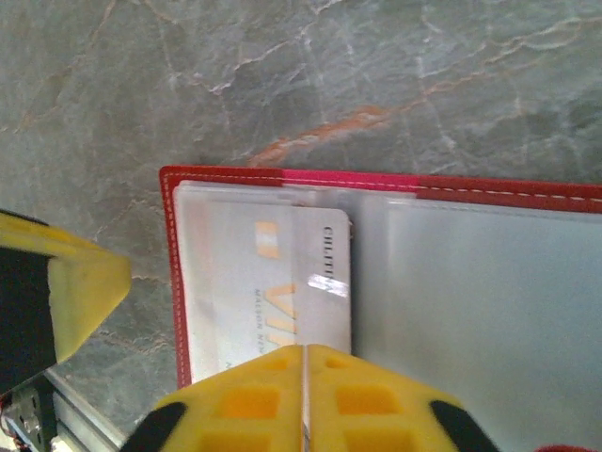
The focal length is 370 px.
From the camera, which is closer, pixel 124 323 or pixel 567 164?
pixel 567 164

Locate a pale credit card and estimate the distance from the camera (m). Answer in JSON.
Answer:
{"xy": [273, 282], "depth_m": 0.118}

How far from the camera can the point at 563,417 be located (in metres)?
0.08

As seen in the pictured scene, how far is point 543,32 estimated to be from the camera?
7.3cm

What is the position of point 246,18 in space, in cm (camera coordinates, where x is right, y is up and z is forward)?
(-1.8, 6.5, 11.6)

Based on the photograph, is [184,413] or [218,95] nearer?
[184,413]

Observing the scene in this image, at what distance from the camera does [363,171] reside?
0.10 meters

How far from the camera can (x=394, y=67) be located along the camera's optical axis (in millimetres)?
92

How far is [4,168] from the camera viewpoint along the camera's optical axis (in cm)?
26.6

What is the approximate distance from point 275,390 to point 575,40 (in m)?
0.09

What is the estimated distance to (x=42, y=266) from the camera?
0.362 ft

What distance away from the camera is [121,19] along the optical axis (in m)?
0.15

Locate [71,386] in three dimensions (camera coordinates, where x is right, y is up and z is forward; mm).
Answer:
(-171, -120, 267)

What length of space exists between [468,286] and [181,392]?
69 millimetres

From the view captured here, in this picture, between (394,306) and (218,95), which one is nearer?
(394,306)

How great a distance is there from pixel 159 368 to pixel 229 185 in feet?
0.38

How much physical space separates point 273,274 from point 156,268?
0.08 metres

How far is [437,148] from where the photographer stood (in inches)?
3.50
